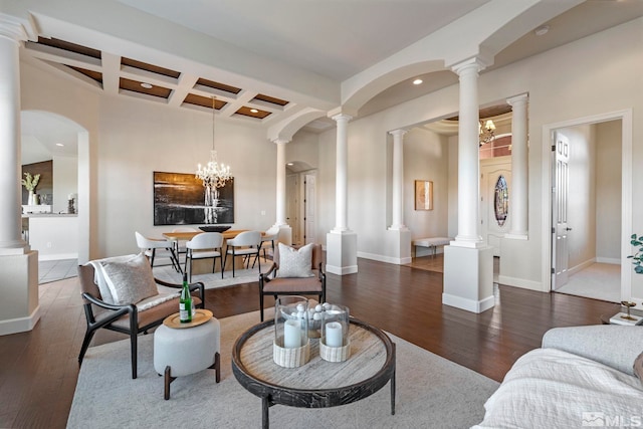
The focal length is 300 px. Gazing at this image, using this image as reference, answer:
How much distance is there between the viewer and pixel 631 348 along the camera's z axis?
149cm

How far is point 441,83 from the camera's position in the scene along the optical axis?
5512mm

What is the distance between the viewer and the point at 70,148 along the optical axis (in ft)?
26.8

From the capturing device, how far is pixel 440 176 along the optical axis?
8562 millimetres

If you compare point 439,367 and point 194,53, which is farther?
point 194,53

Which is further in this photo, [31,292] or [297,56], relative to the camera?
[297,56]

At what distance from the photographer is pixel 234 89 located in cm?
595

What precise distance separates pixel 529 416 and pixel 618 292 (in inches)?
188

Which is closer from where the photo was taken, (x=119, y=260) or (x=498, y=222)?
(x=119, y=260)

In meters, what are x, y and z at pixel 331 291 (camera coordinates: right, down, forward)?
(0.14, 1.16, 4.55)

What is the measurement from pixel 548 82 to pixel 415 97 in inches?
91.8

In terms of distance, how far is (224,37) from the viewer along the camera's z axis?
408 cm

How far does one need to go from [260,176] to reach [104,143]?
351 centimetres

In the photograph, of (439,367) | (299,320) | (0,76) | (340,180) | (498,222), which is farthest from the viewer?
(498,222)

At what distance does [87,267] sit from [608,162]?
953cm

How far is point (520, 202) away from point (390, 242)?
288cm

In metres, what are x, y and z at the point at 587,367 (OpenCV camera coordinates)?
(1.25, 0.72, 1.43)

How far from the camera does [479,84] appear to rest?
5176mm

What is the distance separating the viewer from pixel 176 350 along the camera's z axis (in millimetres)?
2002

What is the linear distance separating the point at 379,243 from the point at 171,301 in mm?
5439

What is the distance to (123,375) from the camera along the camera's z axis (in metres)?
2.23

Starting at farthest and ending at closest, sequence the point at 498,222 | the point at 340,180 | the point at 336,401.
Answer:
the point at 498,222
the point at 340,180
the point at 336,401

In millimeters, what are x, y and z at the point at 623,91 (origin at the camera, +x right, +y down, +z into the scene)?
(3800, -1543, 3832)
